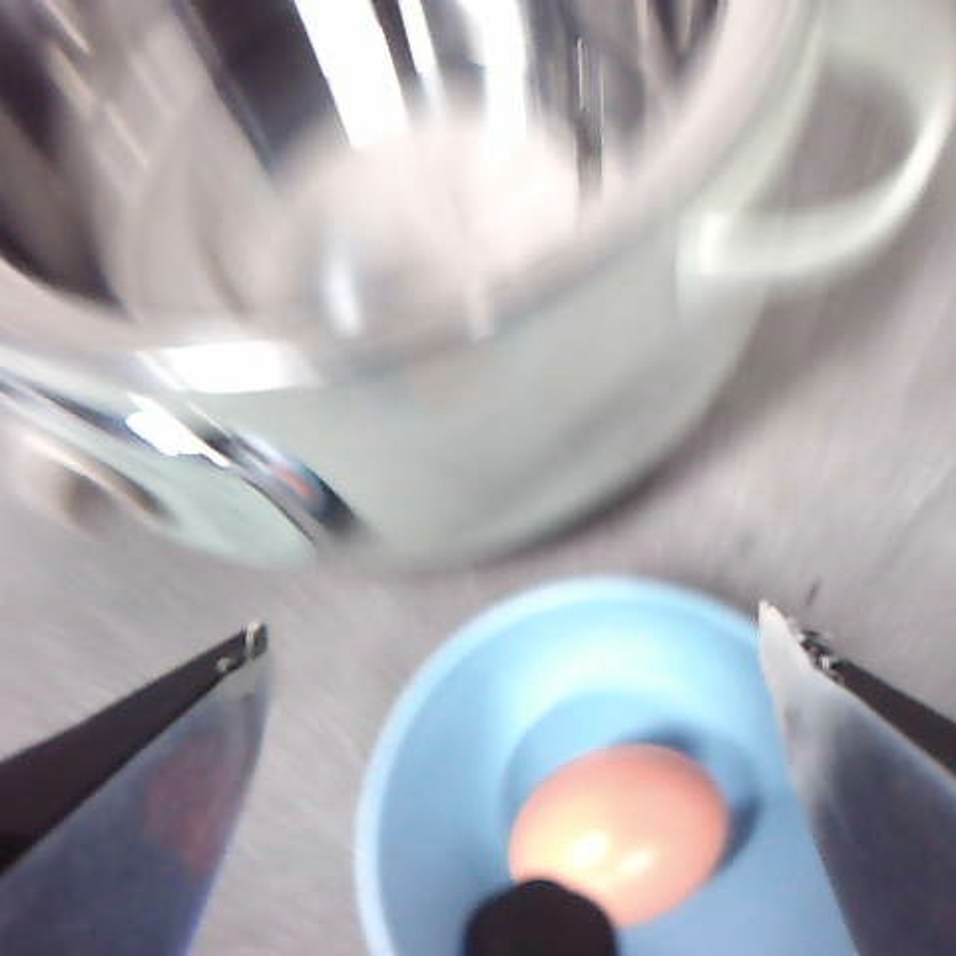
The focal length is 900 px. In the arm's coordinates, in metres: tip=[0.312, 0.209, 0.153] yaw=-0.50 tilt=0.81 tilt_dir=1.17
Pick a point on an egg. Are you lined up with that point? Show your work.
Egg: at (620, 821)
Where the gripper would land if lowered vertically: (565, 759)
Error right in the picture ≈ 0.014 m
Error up in the picture ≈ -0.015 m
Picture right, in the arm's axes = (cos(yaw), sin(yaw)) = (cos(-0.50), sin(-0.50)) = (0.878, -0.479)
Picture up, in the arm's axes = (-sin(yaw), cos(yaw)) = (0.479, 0.878)
Move = error right × picture right + error up × picture up = 0.014 × (0.878, -0.479) + (-0.015) × (0.479, 0.878) = (0.005, -0.020) m
New position = tip + move = (0.312, 0.209) + (0.005, -0.020) = (0.317, 0.189) m
Length of the move = √(0.005² + (-0.020)²) = 0.021 m
Lined up (within 0.02 m)? 0.021 ≥ 0.02, so no
